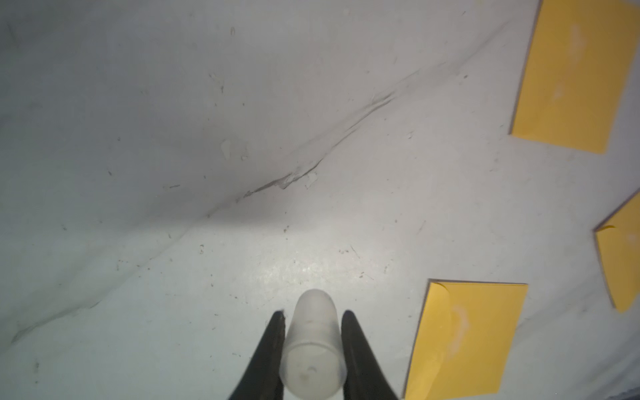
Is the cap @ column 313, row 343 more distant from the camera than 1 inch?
yep
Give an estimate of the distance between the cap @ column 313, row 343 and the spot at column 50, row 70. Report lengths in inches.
6.9 inches
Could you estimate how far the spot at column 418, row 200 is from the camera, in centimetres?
17.1 centimetres
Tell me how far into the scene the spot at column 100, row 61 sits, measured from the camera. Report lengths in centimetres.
11.7 centimetres
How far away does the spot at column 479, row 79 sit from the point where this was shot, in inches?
6.5 inches
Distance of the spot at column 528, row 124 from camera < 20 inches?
yep
